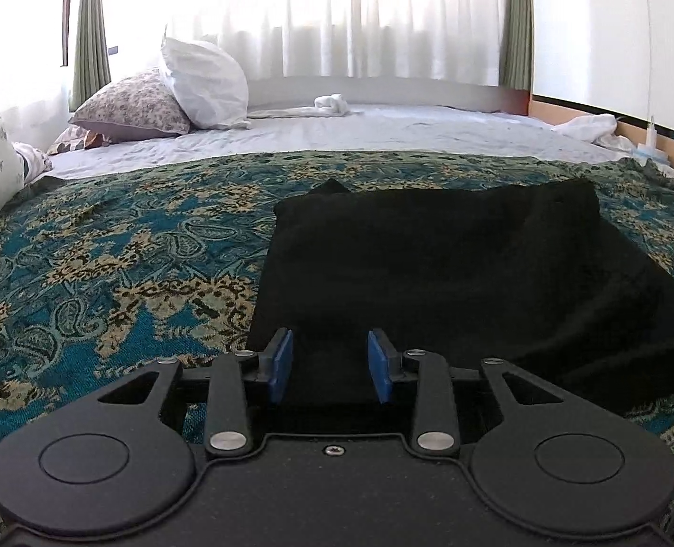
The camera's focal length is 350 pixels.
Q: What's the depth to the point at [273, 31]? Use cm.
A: That's 133.8 cm.
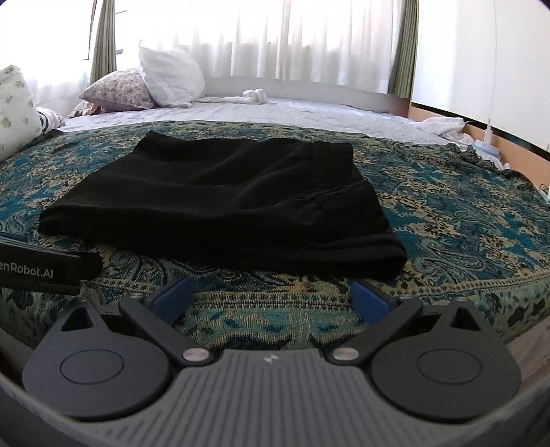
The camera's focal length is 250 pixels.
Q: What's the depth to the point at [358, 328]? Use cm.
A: That's 12.8 cm.
